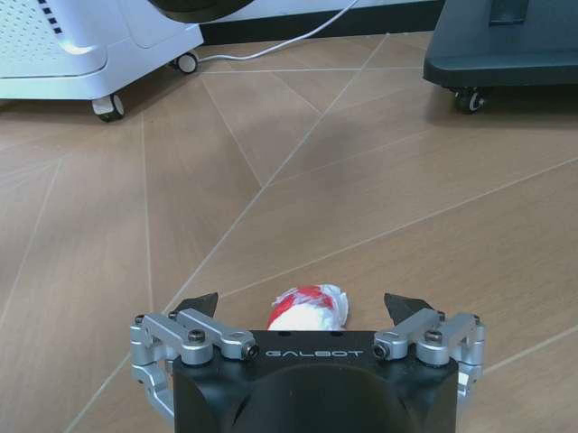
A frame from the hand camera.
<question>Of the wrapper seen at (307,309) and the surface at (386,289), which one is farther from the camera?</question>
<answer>surface at (386,289)</answer>
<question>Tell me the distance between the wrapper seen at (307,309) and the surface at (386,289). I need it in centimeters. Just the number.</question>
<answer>9.4</answer>
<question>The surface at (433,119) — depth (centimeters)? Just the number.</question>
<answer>48.0</answer>
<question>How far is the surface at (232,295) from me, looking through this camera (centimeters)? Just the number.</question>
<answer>30.8</answer>
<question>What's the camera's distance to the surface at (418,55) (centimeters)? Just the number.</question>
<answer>67.9</answer>
